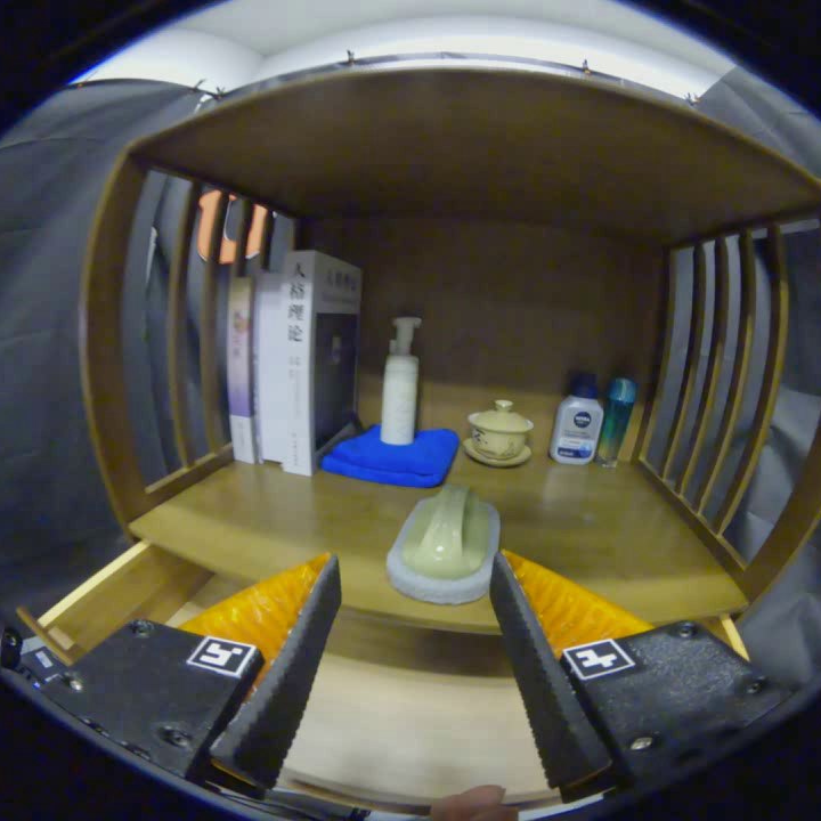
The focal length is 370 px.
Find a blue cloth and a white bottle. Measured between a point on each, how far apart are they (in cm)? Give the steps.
Blue cloth: pixel (412, 465), depth ≈ 39.0 cm
White bottle: pixel (401, 366), depth ≈ 47.3 cm
Gap in the image plane ≈ 13.6 cm
Depth gap = 47.3 − 39.0 = 8.3 cm
Total distance = √(gap in the image plane² + depth gap²) = √(13.6² + 8.3²) = 15.9 cm
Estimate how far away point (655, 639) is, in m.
0.07
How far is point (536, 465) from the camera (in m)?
0.46
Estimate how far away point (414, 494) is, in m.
0.36
